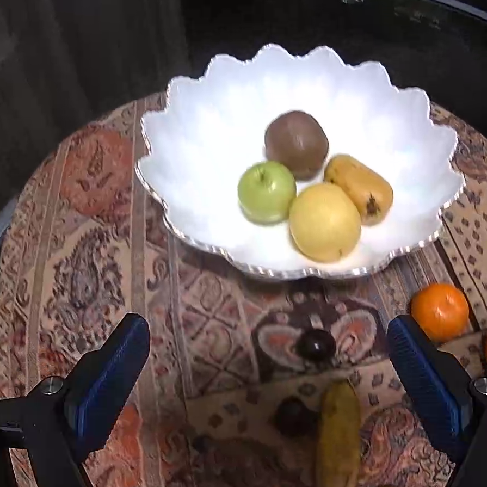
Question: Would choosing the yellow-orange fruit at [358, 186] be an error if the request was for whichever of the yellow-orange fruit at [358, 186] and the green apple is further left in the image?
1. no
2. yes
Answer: 2

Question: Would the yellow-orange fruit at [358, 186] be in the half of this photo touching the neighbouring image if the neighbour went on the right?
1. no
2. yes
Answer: 2

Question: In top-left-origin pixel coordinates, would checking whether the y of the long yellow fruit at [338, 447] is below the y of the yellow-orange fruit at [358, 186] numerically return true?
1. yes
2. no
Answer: 2

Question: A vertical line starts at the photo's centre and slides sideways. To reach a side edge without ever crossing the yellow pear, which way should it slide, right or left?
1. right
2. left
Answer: 2

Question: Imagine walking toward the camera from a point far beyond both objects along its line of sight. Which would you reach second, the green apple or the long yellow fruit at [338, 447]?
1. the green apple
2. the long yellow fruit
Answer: 2

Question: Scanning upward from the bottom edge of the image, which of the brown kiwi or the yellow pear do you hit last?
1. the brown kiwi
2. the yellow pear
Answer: 1

